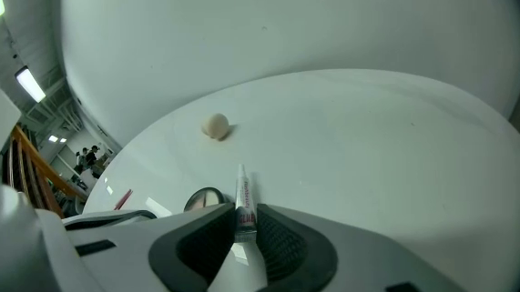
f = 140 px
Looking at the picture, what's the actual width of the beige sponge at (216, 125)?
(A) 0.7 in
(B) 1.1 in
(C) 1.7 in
(C) 1.7 in
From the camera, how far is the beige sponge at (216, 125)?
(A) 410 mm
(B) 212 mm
(B) 212 mm
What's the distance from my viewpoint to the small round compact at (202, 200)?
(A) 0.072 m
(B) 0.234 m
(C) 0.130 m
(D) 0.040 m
(C) 0.130 m
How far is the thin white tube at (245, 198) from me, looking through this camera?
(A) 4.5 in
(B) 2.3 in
(A) 4.5 in
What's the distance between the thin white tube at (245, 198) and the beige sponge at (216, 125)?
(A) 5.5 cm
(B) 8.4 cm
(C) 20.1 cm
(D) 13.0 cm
(D) 13.0 cm
